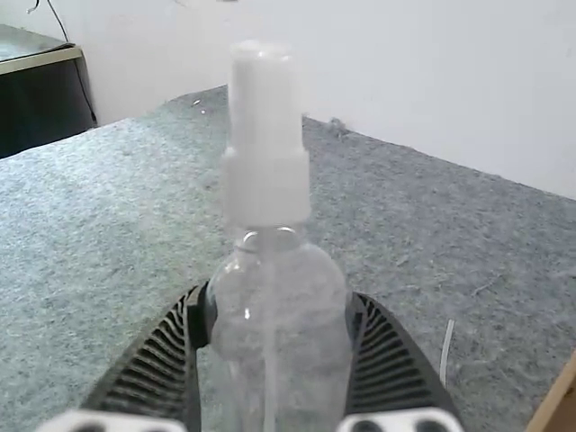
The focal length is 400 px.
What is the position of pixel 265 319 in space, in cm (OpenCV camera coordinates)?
(-0.8, 2.8, 11.2)

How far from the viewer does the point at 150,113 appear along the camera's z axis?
64.4 cm

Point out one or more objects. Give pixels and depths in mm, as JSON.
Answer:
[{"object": "upright bottle", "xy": [274, 323], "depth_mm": 112}]

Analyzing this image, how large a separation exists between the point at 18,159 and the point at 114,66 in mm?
535

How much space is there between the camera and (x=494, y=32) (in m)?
0.389

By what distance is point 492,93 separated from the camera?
413mm

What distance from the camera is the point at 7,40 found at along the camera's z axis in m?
1.161

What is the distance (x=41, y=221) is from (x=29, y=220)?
15mm

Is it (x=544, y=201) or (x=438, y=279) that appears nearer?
(x=438, y=279)

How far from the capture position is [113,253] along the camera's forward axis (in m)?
0.360

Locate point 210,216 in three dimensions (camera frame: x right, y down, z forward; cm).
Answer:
(-8.5, -0.1, 40.1)

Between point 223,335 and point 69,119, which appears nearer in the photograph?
point 223,335

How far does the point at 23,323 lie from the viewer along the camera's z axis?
29.8 centimetres

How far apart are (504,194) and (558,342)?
0.184m

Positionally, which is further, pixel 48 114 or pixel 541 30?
pixel 48 114

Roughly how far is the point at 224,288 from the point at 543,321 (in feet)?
0.846

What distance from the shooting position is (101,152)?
538 millimetres

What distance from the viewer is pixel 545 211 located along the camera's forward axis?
38.9cm
